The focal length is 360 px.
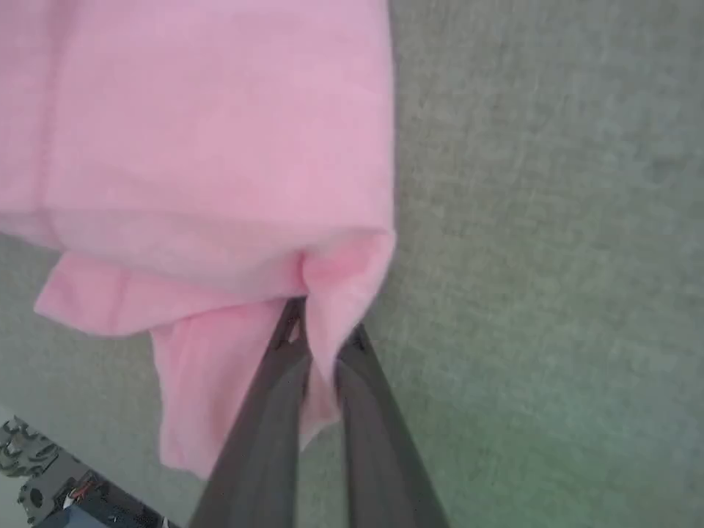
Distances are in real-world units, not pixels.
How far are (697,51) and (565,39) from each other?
0.075 ft

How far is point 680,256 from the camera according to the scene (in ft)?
0.251

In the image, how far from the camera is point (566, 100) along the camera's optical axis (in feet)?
0.252

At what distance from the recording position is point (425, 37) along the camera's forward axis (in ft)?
0.258

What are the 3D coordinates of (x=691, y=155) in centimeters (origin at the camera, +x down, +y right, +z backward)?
(-2.1, 6.5, -7.5)

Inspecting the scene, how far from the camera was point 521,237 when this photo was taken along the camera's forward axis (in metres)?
0.081

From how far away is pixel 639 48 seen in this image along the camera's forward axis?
70 mm

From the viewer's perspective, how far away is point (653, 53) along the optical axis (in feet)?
0.229

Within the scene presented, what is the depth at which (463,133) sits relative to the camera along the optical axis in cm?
8.1

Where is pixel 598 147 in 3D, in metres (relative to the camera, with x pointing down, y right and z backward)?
(-0.023, 0.049, -0.078)

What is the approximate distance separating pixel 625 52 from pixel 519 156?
0.024 m

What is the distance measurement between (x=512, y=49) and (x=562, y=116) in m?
0.017

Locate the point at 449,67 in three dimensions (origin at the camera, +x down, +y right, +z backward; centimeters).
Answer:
(-4.2, 2.1, -7.9)

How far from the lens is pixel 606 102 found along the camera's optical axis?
76mm

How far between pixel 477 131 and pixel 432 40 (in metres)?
0.022

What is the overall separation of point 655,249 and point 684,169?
0.053 feet

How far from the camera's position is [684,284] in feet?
0.251
